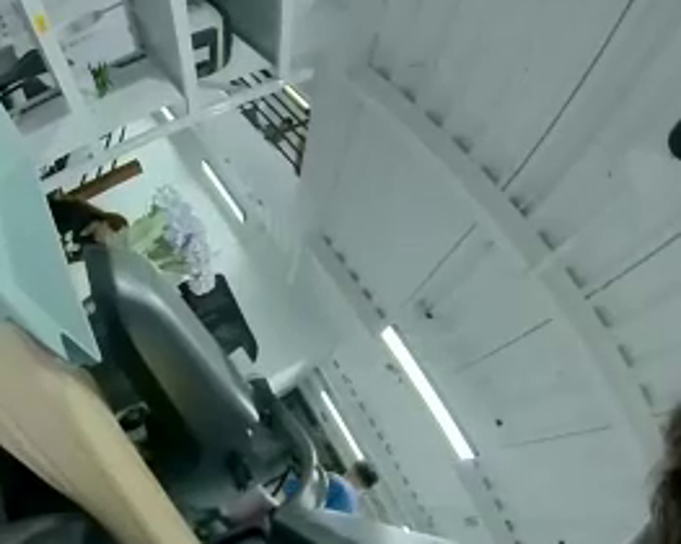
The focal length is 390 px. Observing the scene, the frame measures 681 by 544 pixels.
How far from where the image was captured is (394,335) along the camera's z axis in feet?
10.347

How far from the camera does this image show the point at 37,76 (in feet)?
4.648

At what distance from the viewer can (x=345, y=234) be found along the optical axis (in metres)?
3.958

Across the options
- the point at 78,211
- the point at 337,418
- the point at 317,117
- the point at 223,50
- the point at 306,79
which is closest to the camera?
the point at 223,50

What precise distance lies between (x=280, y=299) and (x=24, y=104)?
3.908 meters

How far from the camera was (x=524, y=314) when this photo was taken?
100.04 inches

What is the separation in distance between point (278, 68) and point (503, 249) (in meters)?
1.491

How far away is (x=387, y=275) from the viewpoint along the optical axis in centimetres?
368.9

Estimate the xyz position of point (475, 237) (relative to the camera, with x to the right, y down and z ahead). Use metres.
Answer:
(0.854, -0.225, 2.630)

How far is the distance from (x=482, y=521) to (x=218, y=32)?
4277 mm

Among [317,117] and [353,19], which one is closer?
[353,19]

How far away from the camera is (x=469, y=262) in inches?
108.65

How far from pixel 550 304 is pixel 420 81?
1.420m

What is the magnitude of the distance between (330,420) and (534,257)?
360.1 cm

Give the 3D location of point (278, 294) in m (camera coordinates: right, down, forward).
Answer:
(-0.771, 0.274, 4.990)

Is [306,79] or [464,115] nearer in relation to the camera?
[306,79]

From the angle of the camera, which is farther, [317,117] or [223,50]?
[317,117]

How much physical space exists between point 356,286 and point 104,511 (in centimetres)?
407.4

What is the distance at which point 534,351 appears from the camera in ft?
8.416

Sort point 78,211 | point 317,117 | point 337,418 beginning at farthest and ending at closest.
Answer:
point 337,418
point 317,117
point 78,211

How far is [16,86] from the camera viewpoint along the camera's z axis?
4.603 ft

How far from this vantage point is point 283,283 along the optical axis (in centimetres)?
502.5

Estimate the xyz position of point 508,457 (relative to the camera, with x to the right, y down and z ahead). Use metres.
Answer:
(1.464, 1.442, 3.145)
